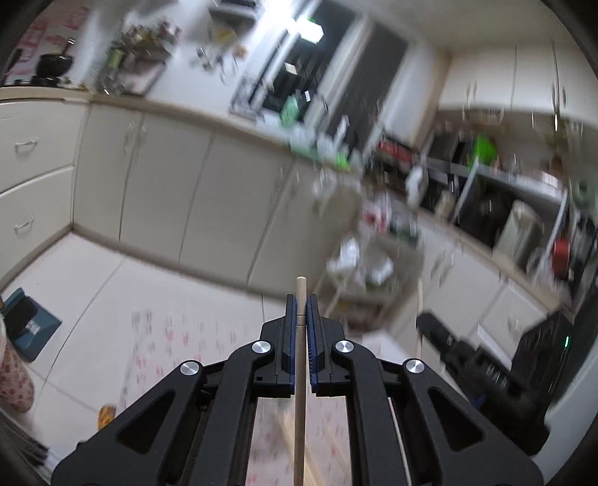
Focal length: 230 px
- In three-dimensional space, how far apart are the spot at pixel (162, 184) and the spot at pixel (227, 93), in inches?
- Close to 31.3 in.
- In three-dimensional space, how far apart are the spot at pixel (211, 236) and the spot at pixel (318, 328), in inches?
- Close to 41.0 in.
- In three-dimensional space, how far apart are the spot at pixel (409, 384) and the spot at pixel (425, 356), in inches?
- Close to 41.8 in.
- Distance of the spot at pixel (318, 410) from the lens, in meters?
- The camera is 0.305 m from the spot at pixel (318, 410).
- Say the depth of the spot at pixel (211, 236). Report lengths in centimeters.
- 104.8 cm or so.
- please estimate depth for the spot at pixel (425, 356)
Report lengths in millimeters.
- 842 mm or so.
